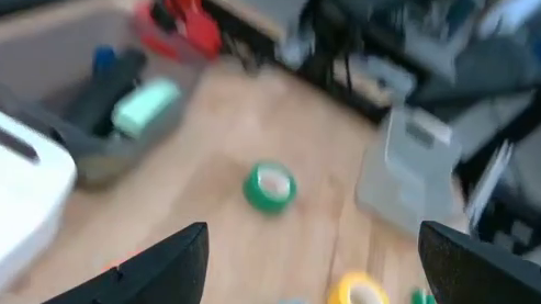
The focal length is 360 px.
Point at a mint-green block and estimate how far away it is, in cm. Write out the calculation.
Pixel: (146, 102)
Edges: (131, 92), (156, 117)
Apparent span = sqrt((156 - 131)^2 + (117 - 92)^2) = 35 px
True span ≈ 3.8 cm
Distance from the camera = focal length * true span / apparent span = 360 * 3.8 / 35 = 39.1 cm
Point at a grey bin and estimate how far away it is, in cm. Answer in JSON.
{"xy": [31, 68], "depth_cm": 34.4}
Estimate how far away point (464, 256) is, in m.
0.083
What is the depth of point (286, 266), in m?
0.381
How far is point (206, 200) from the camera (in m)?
0.392
